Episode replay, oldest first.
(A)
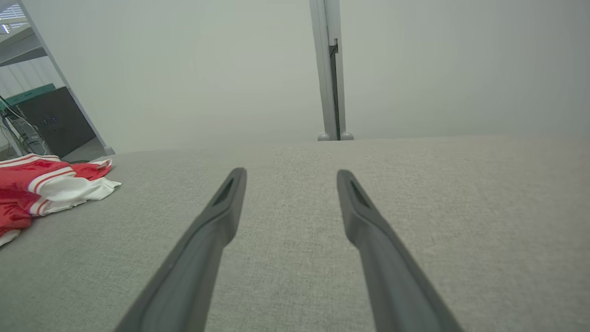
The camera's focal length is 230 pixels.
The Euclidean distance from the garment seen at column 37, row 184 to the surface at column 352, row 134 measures 68.5 cm.
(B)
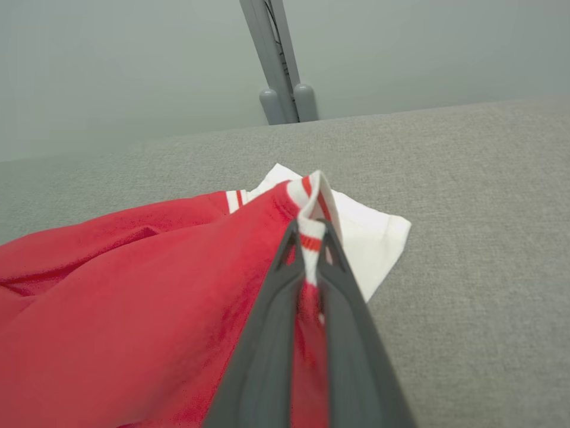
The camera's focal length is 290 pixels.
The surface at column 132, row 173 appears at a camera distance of 33.0 cm.
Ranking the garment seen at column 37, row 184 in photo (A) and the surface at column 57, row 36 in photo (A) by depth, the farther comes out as the surface at column 57, row 36 in photo (A).
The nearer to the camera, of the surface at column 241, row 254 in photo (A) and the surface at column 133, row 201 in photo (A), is the surface at column 241, row 254 in photo (A).
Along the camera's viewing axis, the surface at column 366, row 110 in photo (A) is 64.7 cm out.
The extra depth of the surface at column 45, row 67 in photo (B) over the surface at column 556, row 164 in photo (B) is 39.4 cm.
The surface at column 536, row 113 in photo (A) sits 53.5 cm from the camera.
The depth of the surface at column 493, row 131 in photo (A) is 58.5 cm.
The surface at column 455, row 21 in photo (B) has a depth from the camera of 41.6 cm.
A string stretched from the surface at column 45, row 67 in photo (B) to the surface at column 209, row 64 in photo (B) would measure 34.2 cm.
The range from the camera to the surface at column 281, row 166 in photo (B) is 25.9 cm.
